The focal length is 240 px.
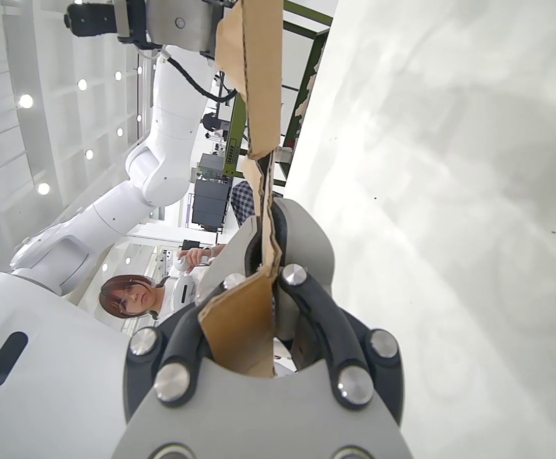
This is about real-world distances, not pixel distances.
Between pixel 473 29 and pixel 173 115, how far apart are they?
381 mm

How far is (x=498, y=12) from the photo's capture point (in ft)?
0.56

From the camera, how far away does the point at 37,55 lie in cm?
292.7

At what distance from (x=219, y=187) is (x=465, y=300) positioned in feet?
12.24

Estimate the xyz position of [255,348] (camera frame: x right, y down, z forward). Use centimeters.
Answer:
(-0.8, 4.3, 8.8)

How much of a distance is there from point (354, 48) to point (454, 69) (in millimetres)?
254

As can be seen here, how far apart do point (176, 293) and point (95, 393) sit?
675mm

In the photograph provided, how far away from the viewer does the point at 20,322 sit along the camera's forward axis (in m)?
0.30

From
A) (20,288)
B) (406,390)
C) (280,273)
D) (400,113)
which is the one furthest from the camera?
(20,288)

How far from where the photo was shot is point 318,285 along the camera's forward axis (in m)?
0.09

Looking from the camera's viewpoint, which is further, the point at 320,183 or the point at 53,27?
the point at 53,27

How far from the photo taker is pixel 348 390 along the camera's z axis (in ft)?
0.18

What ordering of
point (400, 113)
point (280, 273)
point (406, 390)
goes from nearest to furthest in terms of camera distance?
point (280, 273)
point (406, 390)
point (400, 113)

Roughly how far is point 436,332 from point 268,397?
227 mm

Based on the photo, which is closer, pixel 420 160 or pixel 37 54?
pixel 420 160

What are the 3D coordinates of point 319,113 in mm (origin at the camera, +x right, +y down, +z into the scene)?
(91, -264, 530)

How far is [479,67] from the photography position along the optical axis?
19.1cm

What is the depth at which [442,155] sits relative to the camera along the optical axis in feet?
0.75

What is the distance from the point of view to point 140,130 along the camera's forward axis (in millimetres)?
5944

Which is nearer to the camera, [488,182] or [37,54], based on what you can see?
[488,182]

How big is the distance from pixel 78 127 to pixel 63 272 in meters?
5.19

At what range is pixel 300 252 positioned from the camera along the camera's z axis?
102mm

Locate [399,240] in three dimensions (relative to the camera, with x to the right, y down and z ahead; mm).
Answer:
(139, 13, 278)
